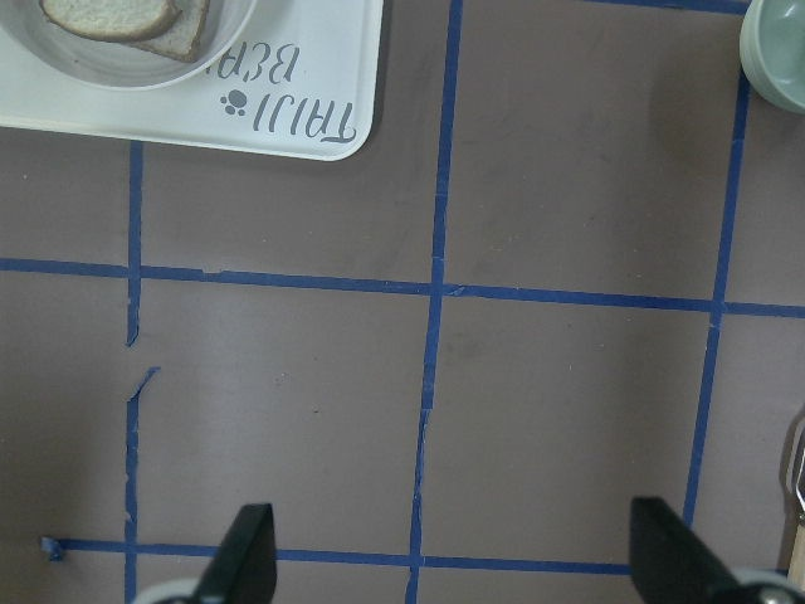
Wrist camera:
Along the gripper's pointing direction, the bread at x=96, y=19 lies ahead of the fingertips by 26.8 centimeters.
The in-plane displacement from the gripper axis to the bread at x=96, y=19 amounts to 22.7 centimeters left and 22.5 centimeters up.
